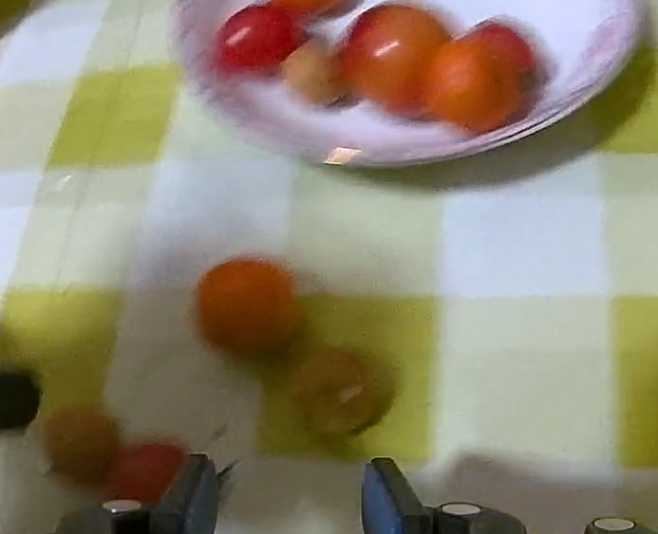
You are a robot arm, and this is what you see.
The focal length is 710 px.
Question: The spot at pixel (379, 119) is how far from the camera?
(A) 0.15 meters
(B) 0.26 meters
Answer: B

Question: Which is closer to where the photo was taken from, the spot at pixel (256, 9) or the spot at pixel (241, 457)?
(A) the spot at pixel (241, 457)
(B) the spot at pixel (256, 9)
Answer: A

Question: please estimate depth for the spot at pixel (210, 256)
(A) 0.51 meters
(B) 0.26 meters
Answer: B

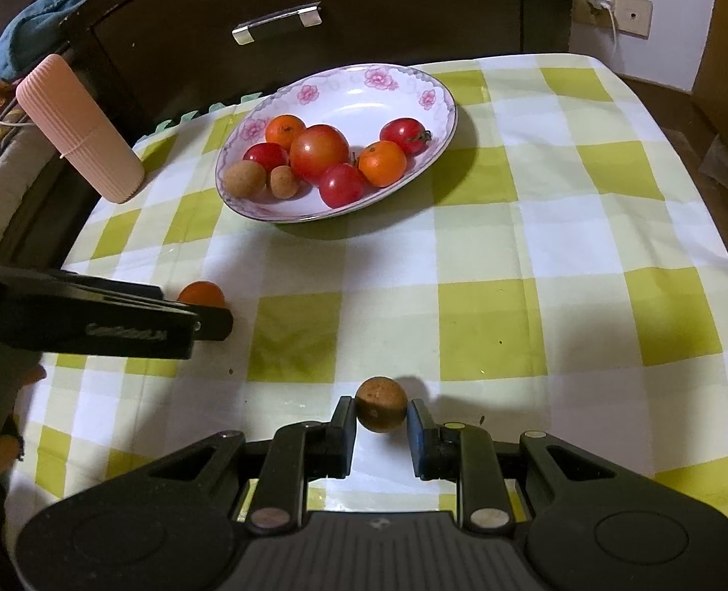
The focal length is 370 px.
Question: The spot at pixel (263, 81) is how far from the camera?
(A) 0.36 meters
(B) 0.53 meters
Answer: A

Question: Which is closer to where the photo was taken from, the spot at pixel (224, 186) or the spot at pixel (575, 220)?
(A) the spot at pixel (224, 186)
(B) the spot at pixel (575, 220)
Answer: B

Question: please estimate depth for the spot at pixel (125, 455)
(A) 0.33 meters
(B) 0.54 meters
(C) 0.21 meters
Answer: C

